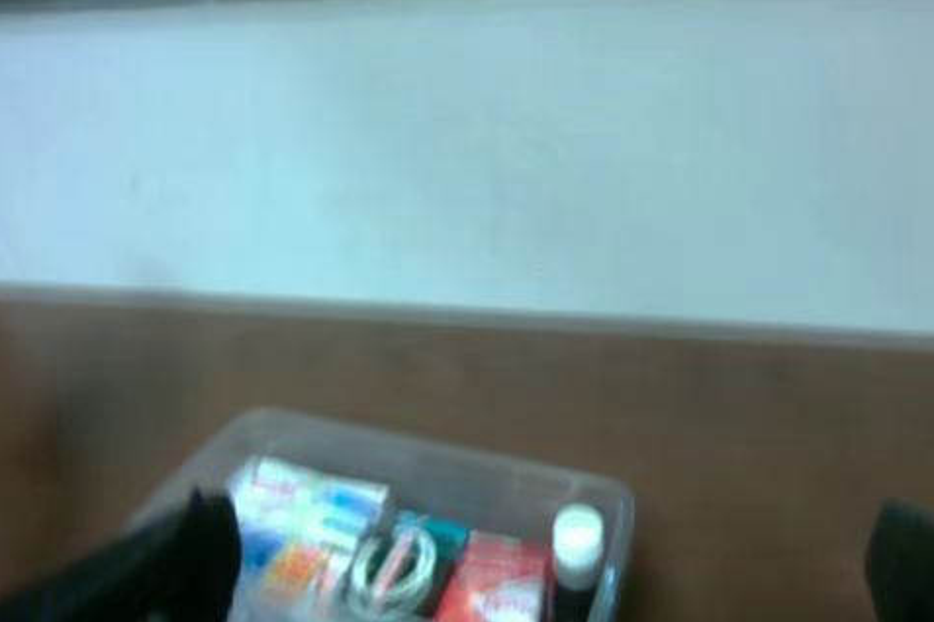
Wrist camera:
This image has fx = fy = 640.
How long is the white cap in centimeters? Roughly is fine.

about 5 centimeters

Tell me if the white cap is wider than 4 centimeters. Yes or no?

no

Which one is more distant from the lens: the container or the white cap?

the container

